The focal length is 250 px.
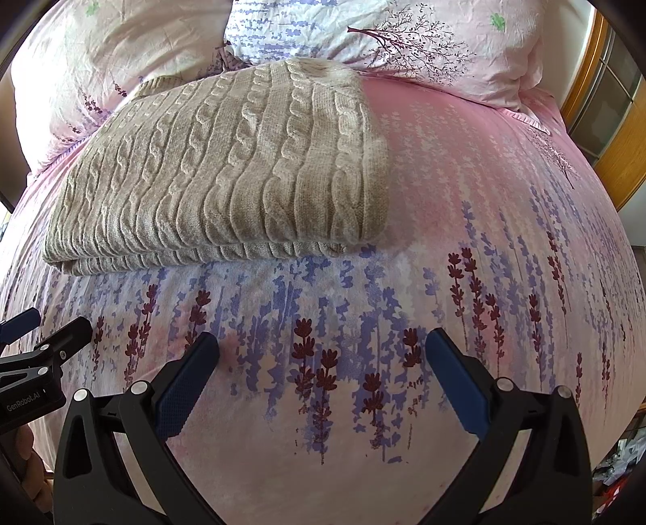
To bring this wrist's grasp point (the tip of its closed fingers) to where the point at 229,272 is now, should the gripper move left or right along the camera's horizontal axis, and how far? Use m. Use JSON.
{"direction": "left", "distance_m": 0.052}

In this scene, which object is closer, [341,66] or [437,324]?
[437,324]

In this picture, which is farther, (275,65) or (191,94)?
(275,65)

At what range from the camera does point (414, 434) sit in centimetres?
9.0

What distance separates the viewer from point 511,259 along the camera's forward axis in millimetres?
132

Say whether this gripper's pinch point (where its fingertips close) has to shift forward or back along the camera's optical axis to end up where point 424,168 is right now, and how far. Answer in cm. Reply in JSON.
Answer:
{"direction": "forward", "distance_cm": 3.6}

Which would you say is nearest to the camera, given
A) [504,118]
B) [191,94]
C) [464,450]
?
[464,450]

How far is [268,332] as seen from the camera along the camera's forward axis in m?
0.115

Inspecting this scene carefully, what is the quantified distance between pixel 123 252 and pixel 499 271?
8.67 inches

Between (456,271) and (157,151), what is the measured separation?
0.189 metres

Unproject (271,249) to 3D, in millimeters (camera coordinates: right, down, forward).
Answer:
(-25, -6, 121)

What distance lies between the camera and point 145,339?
109 mm

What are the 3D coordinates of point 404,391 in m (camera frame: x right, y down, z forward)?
(0.038, 0.061, 0.101)

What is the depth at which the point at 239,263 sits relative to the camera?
0.432ft

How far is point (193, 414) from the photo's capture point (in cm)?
9.3

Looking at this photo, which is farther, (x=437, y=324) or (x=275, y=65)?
(x=275, y=65)

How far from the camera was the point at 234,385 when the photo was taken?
0.102m

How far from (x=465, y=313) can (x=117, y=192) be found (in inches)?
8.20

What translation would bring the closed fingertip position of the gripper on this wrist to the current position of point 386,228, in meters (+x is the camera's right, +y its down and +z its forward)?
(0.036, -0.056, 0.012)

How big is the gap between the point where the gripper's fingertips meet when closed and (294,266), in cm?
3.8

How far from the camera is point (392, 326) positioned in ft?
0.378

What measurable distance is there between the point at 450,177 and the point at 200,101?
0.187m

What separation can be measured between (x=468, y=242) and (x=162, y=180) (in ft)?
0.592

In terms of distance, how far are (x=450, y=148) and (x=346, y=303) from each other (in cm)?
16.7

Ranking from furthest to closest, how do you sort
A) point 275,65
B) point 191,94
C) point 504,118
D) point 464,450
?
1. point 504,118
2. point 275,65
3. point 191,94
4. point 464,450

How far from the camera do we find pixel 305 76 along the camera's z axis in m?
0.150

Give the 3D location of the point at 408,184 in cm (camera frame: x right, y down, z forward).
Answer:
(5.9, -5.3, 15.8)
